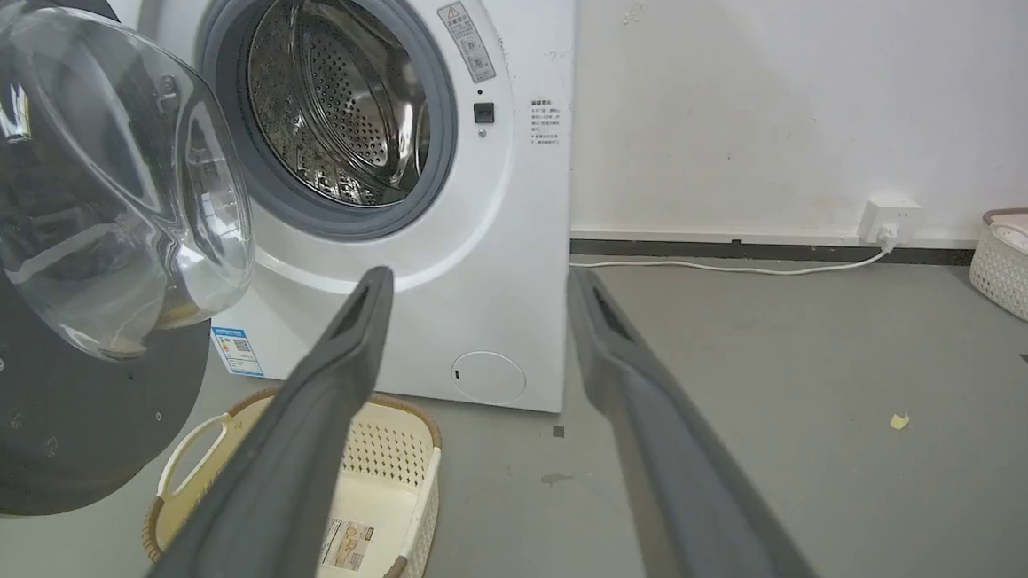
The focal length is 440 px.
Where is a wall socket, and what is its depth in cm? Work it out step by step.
Location: (898, 211)
Edge pixels: (862, 218), (920, 221)
Size in the image = sqrt((920 - 862)^2 + (221 - 218)^2) = 58 px
Actual size: about 11.3 cm
Depth = focal length * actual size / size in the image = 440 * 11.3 / 58 = 85.7 cm
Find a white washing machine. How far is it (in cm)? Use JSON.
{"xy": [377, 49], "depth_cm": 82.2}
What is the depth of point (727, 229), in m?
1.007
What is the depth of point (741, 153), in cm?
92.1
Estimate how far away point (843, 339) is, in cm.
77.8
